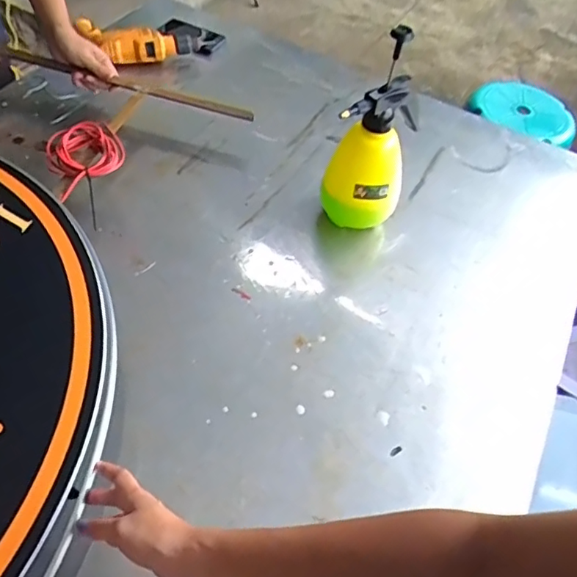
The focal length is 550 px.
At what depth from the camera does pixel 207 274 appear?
95.7cm

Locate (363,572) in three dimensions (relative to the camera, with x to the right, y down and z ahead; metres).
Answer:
(0.055, 0.210, 0.403)

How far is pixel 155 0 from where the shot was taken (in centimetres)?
156.9

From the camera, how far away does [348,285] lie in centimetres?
96.4

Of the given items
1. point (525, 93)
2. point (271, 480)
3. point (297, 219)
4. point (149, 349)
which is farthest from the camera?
point (525, 93)

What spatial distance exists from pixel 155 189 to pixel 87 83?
1.034ft

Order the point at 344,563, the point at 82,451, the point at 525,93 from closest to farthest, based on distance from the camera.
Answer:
the point at 344,563 → the point at 82,451 → the point at 525,93

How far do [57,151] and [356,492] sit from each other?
735mm

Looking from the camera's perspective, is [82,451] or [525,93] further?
[525,93]

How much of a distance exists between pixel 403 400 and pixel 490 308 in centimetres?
25.7

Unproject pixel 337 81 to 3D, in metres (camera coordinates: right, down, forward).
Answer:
(0.127, -0.541, 1.422)

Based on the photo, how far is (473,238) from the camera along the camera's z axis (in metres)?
1.086

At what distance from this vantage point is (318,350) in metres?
0.862

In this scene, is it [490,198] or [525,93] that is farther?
[525,93]

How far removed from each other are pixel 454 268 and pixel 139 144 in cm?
70.2

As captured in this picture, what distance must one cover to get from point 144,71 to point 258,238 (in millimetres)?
622

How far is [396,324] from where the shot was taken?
914mm

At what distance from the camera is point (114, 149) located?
981mm

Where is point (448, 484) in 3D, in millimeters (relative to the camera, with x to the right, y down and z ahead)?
(213, 260, 724)

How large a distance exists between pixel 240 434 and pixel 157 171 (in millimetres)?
595

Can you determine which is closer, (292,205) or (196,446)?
(196,446)

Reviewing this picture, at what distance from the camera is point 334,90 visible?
142.8 cm

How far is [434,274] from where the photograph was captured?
988mm
